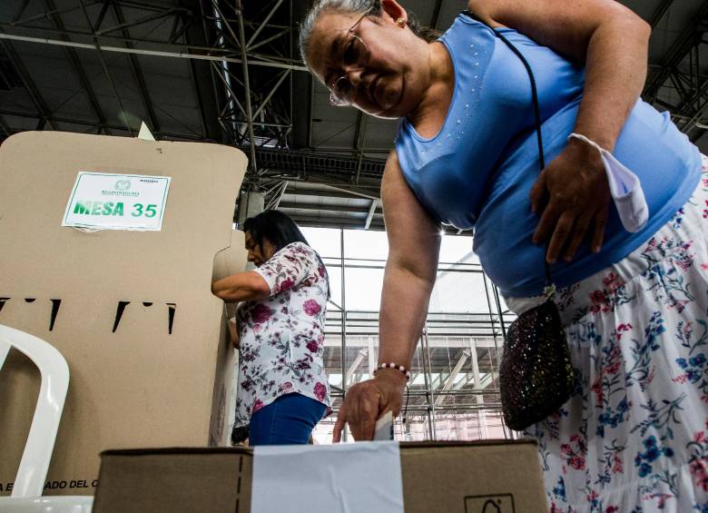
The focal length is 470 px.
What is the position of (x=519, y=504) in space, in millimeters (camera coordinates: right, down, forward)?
(96, 144, 271)

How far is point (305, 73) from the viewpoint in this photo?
445cm

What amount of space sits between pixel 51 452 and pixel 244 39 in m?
3.84

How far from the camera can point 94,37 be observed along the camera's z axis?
3.87 metres

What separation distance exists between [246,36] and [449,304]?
5576 mm

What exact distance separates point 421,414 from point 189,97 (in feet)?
19.0

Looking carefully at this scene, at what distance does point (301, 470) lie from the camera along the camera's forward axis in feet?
0.86

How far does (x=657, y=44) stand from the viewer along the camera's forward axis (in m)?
4.46

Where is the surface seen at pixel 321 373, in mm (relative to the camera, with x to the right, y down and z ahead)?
(-80, 291, 1157)

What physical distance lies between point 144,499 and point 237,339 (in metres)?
1.01

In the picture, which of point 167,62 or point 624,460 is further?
point 167,62

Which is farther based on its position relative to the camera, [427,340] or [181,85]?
[427,340]

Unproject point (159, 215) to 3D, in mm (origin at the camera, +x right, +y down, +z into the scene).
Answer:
(-457, -96, 1092)

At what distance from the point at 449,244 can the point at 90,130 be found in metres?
5.41

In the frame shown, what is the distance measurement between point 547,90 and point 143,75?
478 centimetres

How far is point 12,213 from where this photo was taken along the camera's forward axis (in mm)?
1045

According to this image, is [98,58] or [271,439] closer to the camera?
[271,439]

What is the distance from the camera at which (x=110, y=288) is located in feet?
3.28

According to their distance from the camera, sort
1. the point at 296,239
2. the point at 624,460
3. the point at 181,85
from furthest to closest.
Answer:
the point at 181,85
the point at 296,239
the point at 624,460

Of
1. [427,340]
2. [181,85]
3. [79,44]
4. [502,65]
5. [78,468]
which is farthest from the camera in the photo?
[427,340]

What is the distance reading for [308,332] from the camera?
3.81ft

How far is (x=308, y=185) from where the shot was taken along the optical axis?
21.0 feet

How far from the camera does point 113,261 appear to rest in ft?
3.36
